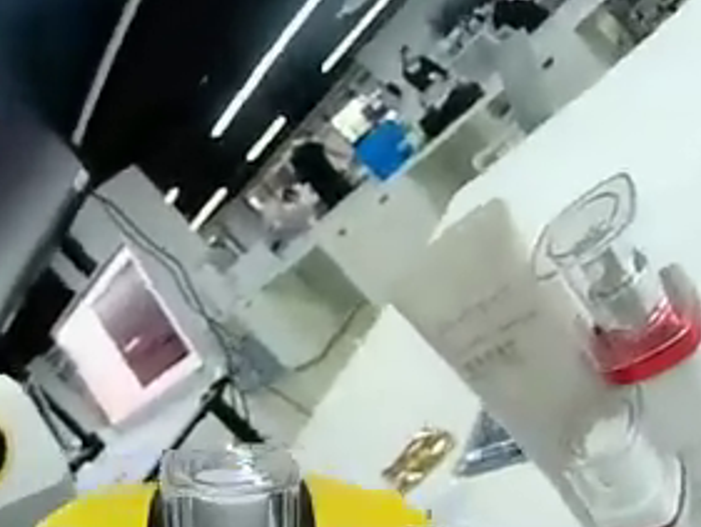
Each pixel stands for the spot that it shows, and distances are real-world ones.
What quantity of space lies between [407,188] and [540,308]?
2.621 meters

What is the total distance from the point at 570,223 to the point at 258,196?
5.370 metres

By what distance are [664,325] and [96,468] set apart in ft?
2.929

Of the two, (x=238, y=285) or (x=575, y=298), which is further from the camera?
(x=238, y=285)

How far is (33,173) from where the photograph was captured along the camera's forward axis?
1.968 feet

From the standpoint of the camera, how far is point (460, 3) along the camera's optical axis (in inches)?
186.97

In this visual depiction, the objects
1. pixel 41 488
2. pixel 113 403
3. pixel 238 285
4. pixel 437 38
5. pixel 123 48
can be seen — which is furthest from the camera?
pixel 437 38

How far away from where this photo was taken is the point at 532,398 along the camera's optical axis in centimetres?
18.1

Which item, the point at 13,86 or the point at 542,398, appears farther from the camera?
the point at 13,86

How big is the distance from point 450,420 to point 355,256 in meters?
2.703

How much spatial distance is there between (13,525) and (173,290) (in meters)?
0.620

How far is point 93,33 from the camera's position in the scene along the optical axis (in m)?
2.865

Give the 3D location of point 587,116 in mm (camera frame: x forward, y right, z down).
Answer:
(850, 433, -251)

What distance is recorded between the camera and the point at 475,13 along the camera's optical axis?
4.698 meters

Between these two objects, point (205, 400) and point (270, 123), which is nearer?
point (205, 400)

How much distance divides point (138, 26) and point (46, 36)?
80.0cm

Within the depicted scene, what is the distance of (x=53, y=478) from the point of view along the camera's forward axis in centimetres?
15.8

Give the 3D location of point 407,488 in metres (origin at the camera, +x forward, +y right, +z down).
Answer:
(0.409, 0.054, 0.184)

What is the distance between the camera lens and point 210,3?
3579 mm

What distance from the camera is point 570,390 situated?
17.2 cm

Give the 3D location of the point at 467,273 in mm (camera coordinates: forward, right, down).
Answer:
(173, 39, 3)

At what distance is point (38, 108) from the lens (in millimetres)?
567

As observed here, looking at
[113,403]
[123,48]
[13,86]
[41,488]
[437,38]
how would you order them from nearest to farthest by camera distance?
1. [41,488]
2. [13,86]
3. [113,403]
4. [123,48]
5. [437,38]
